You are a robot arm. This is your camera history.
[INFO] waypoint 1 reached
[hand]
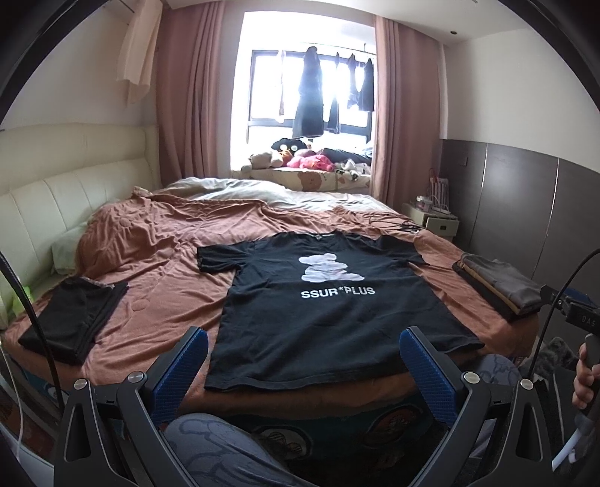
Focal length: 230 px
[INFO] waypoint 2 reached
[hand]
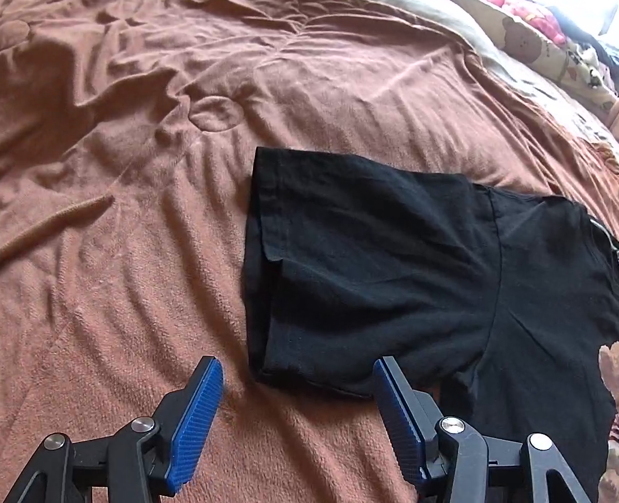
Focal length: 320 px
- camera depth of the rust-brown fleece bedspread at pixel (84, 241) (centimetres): 18
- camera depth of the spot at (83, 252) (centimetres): 18
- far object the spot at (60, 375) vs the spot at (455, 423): spot at (60, 375)
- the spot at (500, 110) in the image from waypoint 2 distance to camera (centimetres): 40
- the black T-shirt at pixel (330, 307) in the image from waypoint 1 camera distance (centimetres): 53
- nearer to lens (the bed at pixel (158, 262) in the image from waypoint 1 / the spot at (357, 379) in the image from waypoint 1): spot at (357, 379) in the image from waypoint 1
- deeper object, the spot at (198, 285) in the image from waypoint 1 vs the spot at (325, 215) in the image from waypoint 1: spot at (325, 215) in the image from waypoint 1
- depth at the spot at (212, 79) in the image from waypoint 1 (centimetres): 127
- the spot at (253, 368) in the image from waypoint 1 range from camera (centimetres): 36
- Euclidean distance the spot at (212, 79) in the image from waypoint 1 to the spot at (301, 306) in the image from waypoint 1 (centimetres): 181
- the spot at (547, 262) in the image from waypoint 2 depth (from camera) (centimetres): 24
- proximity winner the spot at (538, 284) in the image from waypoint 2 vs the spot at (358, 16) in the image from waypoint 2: spot at (538, 284) in the image from waypoint 2
